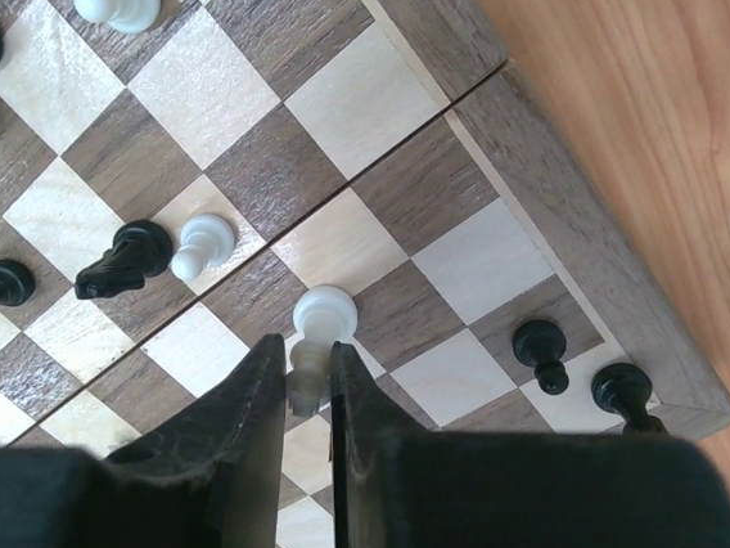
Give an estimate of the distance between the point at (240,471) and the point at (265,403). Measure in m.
about 0.028 m

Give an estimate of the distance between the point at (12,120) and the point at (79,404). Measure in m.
about 0.103 m

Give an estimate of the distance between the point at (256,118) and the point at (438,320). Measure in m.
about 0.081 m

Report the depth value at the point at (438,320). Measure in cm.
about 17.3 cm

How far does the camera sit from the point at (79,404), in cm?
about 19.6 cm

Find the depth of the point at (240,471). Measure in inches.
about 2.7 in

